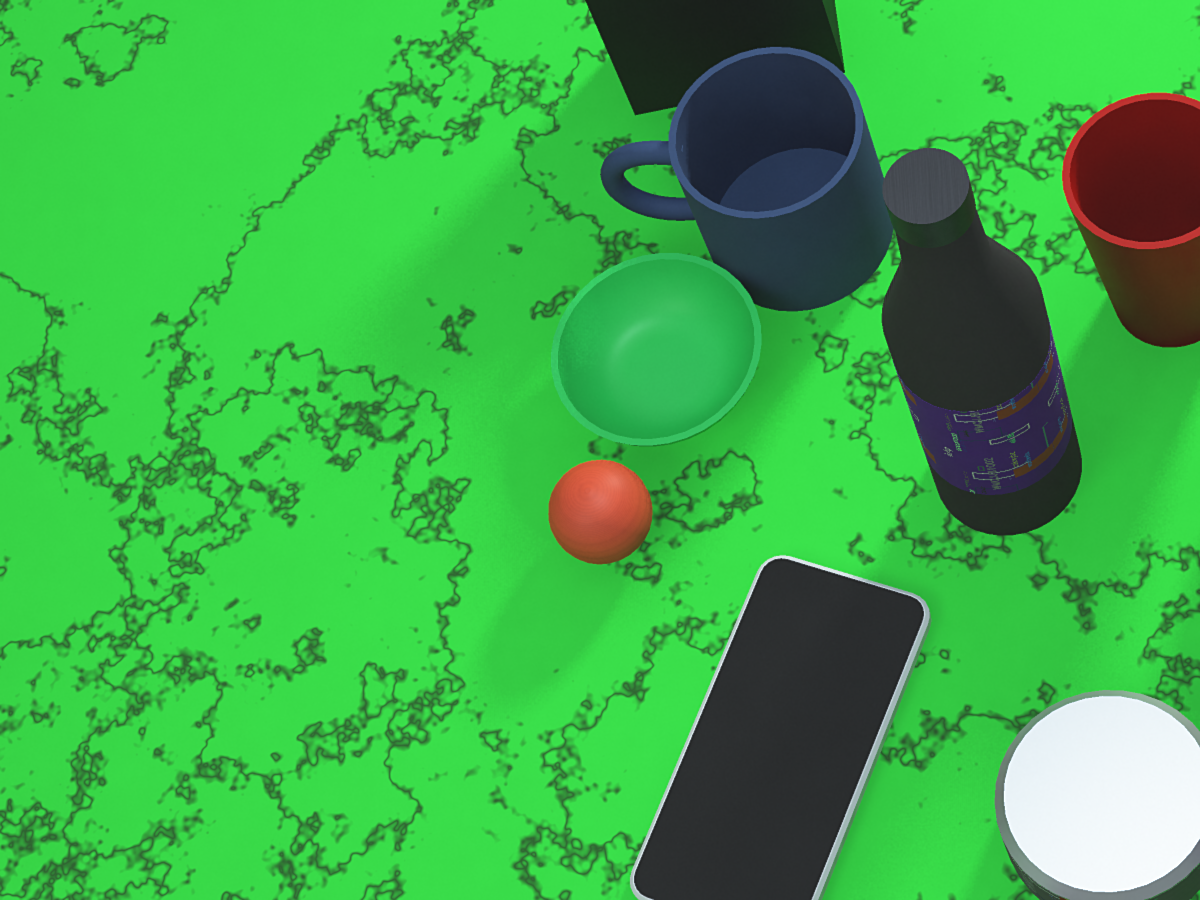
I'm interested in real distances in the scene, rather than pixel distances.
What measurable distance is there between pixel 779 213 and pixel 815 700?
0.639ft

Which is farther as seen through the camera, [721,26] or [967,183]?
[721,26]

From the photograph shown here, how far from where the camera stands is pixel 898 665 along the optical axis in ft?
4.151

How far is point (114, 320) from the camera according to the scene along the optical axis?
4.703ft

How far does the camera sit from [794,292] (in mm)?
1339

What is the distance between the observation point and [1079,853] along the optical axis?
1188 millimetres

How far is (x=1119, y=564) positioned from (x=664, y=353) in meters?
0.216

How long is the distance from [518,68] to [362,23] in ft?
0.271

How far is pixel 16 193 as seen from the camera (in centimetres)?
147.6

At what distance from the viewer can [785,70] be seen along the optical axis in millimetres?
1326

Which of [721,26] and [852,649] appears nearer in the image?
[852,649]

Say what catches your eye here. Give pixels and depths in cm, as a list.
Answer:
- ball (600, 512): 128.9 cm
- bowl (656, 349): 135.7 cm

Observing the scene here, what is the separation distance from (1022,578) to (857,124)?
194 millimetres

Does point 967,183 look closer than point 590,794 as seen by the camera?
Yes

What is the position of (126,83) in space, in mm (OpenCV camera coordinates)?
(-220, -170, 1489)

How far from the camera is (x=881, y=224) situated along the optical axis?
133.9 centimetres

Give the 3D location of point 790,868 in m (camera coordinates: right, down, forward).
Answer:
(0.074, 0.162, 1.240)

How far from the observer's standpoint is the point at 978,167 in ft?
4.471
